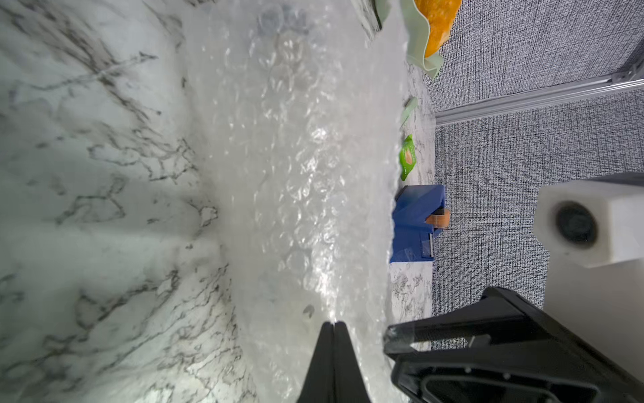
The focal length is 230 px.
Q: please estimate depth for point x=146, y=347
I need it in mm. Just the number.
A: 89
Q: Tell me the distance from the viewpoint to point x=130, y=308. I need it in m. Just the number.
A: 0.085
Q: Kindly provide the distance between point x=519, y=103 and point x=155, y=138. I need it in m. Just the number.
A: 0.899
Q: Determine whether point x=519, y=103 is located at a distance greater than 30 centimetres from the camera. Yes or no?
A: Yes
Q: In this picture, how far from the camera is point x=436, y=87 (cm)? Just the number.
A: 67.5
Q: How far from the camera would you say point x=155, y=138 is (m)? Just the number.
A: 0.092
